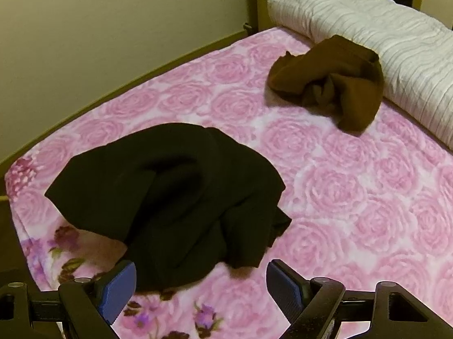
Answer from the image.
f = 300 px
With fingers that open to 20 inches, is the crumpled black garment at (175, 204) narrow enough for the gripper to close around it?
yes

If the crumpled black garment at (175, 204) were picked up and set down at the bunched brown garment at (330, 82), which way would it have moved across the image: left or right?
right

With the pink rose-print cover at (383, 195) as reference, answer right or left: where is the crumpled black garment at (175, 204) in the image?
left

On the screen, which way vertically is the crumpled black garment at (175, 204) from the bunched brown garment at (330, 82)? Up or down?
down

Judging by the image, which way, down or up, should the bunched brown garment at (330, 82) go to reach the pink rose-print cover at (383, 195)?
down

